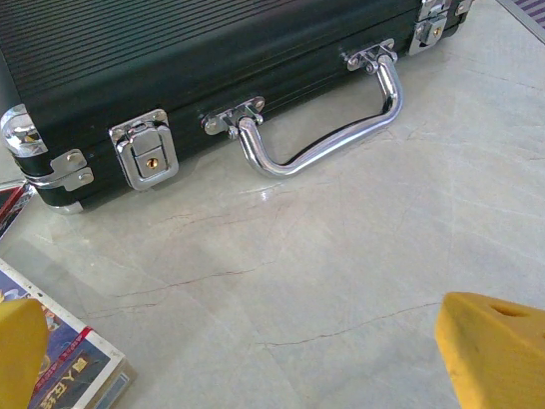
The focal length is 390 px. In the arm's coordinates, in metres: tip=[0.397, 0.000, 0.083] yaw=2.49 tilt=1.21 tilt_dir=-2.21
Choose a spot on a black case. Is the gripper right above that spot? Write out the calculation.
Black case: pixel (100, 28)
Spot straight below the gripper: (247, 395)
Error right in the picture ≈ -0.068 m
Error up in the picture ≈ 0.149 m
Picture right, in the arm's axes = (cos(yaw), sin(yaw)) = (cos(2.49), sin(2.49)) = (-0.795, 0.606)
Picture up, in the arm's axes = (-sin(yaw), cos(yaw)) = (-0.606, -0.795)
Move = error right · picture right + error up · picture up = -0.068 · (-0.795, 0.606) + 0.149 · (-0.606, -0.795) = (-0.036, -0.160) m
Target = tip + move = (0.397, 0.000) + (-0.036, -0.160) = (0.361, -0.160) m
Length of the move = √((-0.036)² + (-0.160)²) = 0.164 m
Lined up (within 0.02 m)? 0.164 ≥ 0.02, so no
